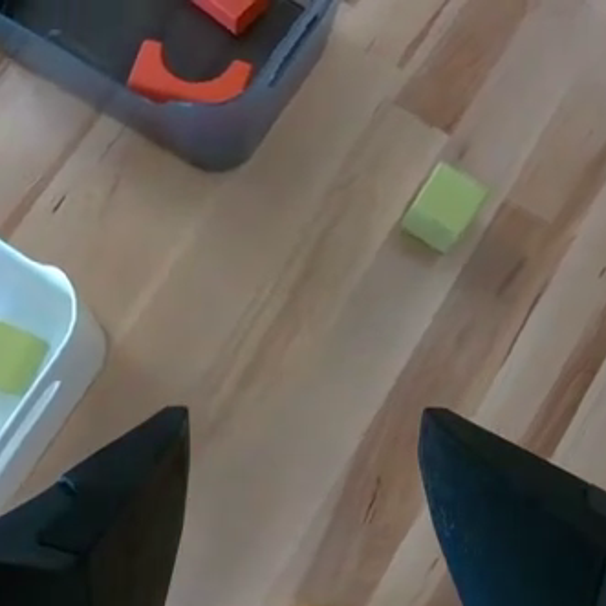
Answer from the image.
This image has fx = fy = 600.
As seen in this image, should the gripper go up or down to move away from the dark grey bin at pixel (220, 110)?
Down
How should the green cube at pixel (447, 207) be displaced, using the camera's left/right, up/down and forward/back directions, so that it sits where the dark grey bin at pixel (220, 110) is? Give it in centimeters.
11.3 centimetres to the left, 3.6 centimetres up and 3.5 centimetres back
